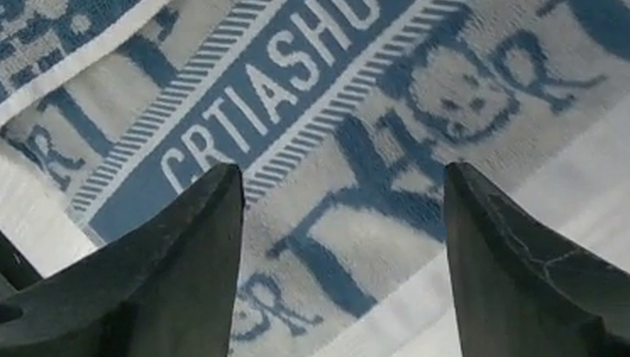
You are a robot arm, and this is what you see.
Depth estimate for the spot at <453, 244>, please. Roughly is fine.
14 cm
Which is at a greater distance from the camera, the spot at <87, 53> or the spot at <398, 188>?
the spot at <87, 53>
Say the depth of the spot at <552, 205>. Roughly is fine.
18 cm
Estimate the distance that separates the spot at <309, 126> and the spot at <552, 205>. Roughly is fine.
7 cm
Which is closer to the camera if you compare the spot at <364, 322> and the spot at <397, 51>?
the spot at <397, 51>
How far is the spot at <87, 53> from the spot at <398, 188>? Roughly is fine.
11 cm
